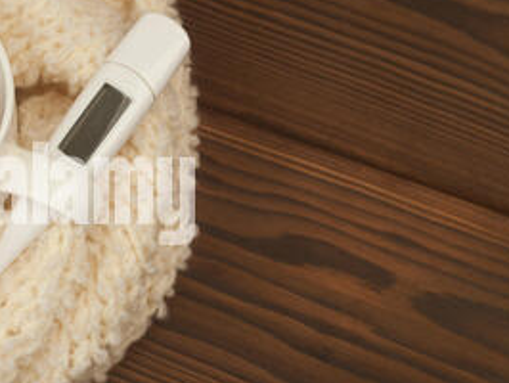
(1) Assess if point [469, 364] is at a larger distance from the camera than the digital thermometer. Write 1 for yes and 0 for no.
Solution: 1
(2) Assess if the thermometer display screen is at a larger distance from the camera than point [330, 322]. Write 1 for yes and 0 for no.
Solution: 0
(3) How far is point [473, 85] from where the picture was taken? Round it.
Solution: 50 cm
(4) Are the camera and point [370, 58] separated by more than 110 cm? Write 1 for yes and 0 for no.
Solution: 0
